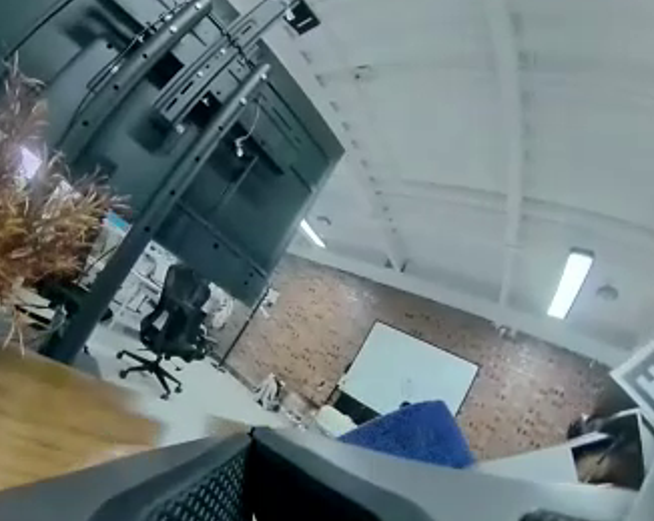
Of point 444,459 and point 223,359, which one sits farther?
point 223,359

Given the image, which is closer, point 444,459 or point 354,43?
point 444,459

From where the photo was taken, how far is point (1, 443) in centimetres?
13.3

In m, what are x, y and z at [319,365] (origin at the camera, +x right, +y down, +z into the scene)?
(-0.061, 1.439, 4.042)

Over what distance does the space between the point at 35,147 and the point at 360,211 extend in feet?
12.39

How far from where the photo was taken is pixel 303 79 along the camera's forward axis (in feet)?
7.58

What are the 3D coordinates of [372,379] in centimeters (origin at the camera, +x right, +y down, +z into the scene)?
(51.5, 125.7, 315.2)

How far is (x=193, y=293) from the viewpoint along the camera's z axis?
7.213ft

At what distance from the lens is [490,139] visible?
215.9 centimetres

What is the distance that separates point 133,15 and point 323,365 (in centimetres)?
409.6

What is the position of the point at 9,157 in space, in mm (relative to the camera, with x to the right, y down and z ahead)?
(-253, -95, 159)

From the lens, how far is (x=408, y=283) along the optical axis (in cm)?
430.3

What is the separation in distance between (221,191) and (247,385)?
4.00m

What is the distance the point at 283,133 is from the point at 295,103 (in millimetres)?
203

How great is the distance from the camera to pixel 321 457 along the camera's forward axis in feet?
0.27

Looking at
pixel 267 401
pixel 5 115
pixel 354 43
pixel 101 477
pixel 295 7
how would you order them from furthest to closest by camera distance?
pixel 267 401 → pixel 354 43 → pixel 295 7 → pixel 5 115 → pixel 101 477

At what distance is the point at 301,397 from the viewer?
3.86m

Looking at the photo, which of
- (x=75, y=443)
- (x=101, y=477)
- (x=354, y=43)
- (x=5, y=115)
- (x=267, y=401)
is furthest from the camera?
(x=267, y=401)

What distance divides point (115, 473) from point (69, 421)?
1.017 feet

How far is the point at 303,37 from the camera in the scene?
2.05 m

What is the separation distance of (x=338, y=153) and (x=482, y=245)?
2753 millimetres

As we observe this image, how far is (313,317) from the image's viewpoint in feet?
14.54

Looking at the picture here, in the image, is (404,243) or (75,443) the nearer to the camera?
(75,443)
